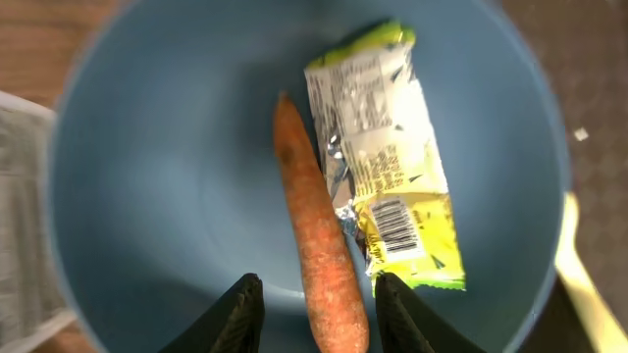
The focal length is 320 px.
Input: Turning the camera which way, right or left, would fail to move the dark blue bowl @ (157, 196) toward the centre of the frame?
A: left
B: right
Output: B
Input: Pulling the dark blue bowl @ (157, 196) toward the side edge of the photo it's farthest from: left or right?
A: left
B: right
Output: B
